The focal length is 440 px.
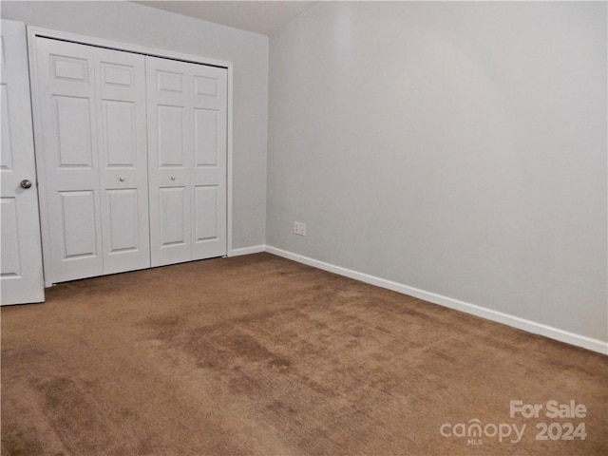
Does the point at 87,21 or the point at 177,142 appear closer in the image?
the point at 87,21

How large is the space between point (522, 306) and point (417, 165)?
1255 mm

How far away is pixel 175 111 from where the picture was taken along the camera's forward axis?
4117 millimetres

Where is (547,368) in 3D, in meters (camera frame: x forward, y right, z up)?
(2.41, 1.33, -0.76)

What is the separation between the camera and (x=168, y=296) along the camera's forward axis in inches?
134

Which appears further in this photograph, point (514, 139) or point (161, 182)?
point (161, 182)

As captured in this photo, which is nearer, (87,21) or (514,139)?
(514,139)

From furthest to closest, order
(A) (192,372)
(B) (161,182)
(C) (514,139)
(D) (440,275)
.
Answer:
(B) (161,182)
(D) (440,275)
(C) (514,139)
(A) (192,372)

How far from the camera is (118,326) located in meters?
2.83

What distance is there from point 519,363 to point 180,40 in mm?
3767

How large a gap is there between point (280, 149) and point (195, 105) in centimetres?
97

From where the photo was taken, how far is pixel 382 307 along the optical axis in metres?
3.29

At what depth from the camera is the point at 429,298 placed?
11.3 ft

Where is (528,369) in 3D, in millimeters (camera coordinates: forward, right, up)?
(2395, 1218, -765)

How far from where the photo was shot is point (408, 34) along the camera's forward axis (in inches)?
133

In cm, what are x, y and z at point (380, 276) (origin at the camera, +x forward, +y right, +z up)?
(381, 66, -42)

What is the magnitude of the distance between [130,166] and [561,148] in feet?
11.0

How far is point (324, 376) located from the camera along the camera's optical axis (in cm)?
226

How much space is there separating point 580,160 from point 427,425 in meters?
1.81

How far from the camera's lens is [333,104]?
4039 mm

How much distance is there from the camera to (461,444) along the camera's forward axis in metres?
1.77

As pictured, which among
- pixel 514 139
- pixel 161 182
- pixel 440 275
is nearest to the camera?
pixel 514 139

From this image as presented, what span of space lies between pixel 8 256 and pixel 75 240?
65cm
